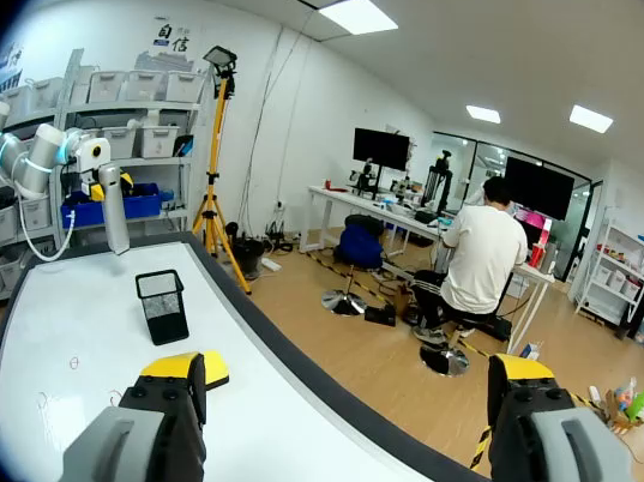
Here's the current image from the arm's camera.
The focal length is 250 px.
**Question:** Compare the depth of the surface at [215, 321] and the surface at [210, 209]. Which is farther?
**Answer:** The surface at [210, 209].

**Question:** Compare the depth of the surface at [319, 335] and the surface at [271, 336]. Which is farther?
**Answer:** The surface at [319, 335].

**Question:** Compare the depth of the surface at [239, 226] and the surface at [429, 293]. Which is farther?
**Answer:** The surface at [239, 226].

**Question:** What's the spatial distance between the surface at [271, 336] and the surface at [210, 209]? Answer in m.
**Answer:** 1.63 m.

